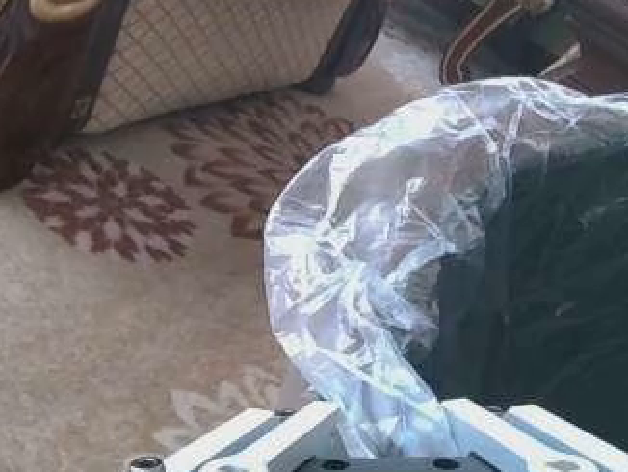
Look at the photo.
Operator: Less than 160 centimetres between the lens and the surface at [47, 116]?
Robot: Yep
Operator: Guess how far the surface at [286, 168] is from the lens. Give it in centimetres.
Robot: 122.2 centimetres
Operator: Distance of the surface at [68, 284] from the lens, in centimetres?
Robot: 80.1 centimetres
